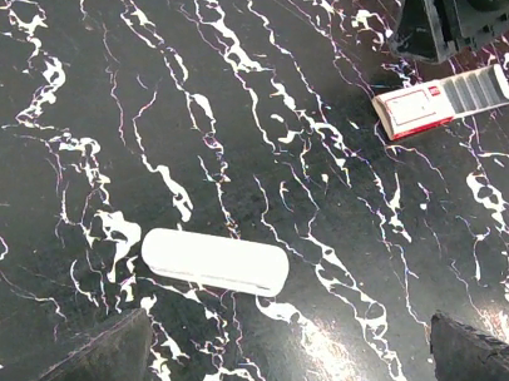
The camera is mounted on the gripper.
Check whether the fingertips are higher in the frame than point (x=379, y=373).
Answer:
yes
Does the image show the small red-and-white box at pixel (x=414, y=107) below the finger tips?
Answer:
no
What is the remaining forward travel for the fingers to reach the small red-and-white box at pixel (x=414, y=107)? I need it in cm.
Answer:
31
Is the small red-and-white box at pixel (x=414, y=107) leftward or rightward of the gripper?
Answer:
right
